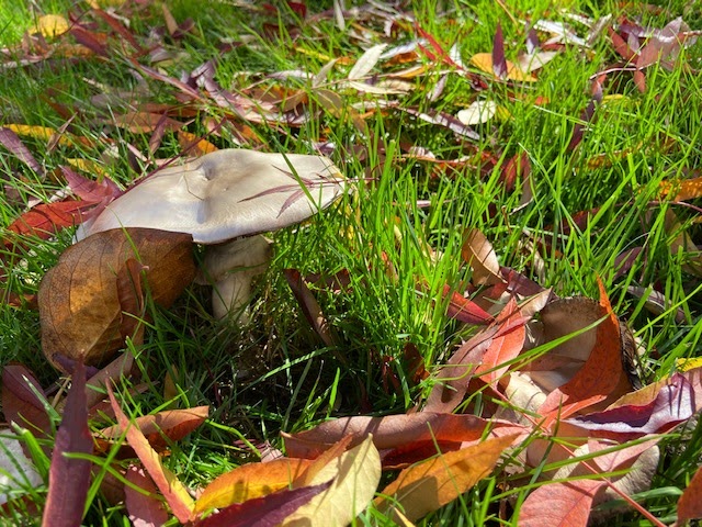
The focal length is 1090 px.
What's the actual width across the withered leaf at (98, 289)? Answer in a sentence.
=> Edge to edge, the withered leaf at (98, 289) spans 0.038 metres.
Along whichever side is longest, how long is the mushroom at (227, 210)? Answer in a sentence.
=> At its longest, the mushroom at (227, 210) measures roughly 0.097 metres.
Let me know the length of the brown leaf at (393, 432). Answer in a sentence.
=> Tip to tip, the brown leaf at (393, 432) measures about 0.072 metres.
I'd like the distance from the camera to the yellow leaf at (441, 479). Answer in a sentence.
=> In camera coordinates, the yellow leaf at (441, 479) has a depth of 0.320 metres.
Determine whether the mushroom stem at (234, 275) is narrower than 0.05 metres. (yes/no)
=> Yes.
